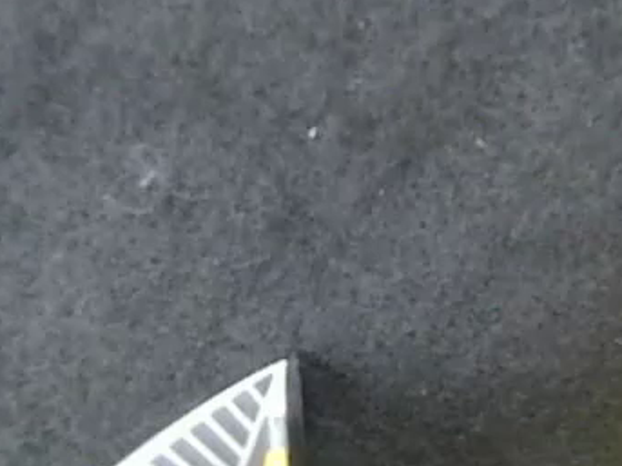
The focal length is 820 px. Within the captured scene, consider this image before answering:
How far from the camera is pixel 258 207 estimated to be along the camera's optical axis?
124 mm

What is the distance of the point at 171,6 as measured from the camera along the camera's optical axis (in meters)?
0.120

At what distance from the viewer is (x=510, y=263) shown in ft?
0.399

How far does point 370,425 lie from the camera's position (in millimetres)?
129

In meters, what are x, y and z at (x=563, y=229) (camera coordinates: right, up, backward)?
(0.037, 0.001, -0.120)

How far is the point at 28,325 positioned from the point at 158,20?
5.1 centimetres

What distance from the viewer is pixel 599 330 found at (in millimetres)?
122

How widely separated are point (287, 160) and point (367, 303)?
2.5 cm

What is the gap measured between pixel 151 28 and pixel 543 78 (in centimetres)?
5.6

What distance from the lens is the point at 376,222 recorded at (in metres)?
0.123

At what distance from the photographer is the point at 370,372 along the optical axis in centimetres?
12.7

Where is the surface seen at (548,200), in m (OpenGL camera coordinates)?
(0.035, 0.005, -0.119)

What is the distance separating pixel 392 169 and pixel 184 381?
4.7cm

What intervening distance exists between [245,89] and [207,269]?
2.8cm

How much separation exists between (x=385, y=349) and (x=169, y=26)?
0.188 feet

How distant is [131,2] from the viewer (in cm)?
12.1

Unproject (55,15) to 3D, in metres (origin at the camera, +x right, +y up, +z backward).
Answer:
(-0.037, 0.031, -0.122)

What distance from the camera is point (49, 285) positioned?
0.424 feet
